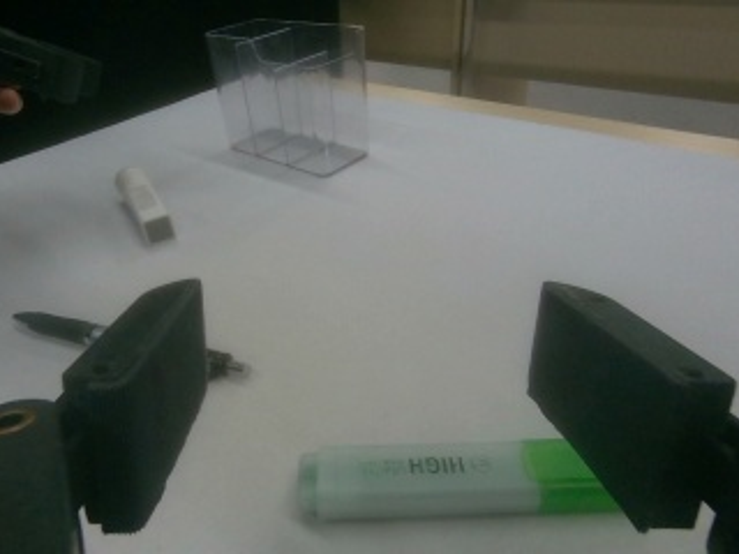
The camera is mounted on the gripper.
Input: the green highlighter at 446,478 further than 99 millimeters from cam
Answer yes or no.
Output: Yes
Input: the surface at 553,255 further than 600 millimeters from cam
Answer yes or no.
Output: No
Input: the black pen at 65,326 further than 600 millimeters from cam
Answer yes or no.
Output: No
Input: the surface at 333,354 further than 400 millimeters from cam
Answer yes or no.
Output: No
